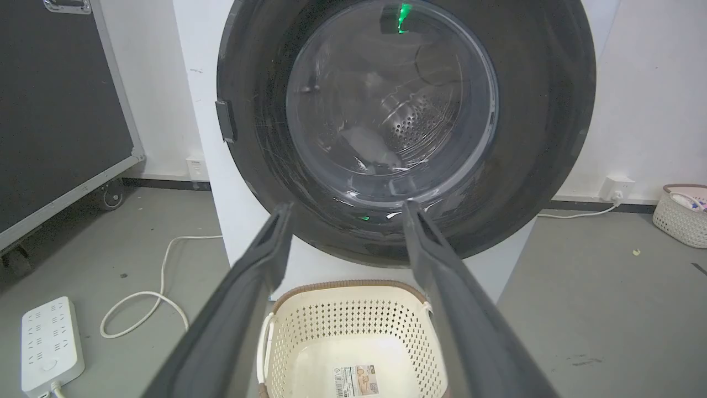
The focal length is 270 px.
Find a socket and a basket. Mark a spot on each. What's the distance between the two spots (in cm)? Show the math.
Socket: at (617, 183), depth ≈ 99.6 cm
Basket: at (349, 343), depth ≈ 58.5 cm
Offset in the image plane ≈ 110.0 cm
Depth offset = 99.6 - 58.5 = 41.1 cm
Total distance = √(offset in the image plane² + depth offset²) = √(110.0² + 41.1²) = 117.4 cm
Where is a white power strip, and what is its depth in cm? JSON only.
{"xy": [64, 364], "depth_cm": 49.9}
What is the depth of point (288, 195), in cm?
45.7
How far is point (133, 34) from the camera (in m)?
0.88
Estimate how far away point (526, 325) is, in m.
0.64
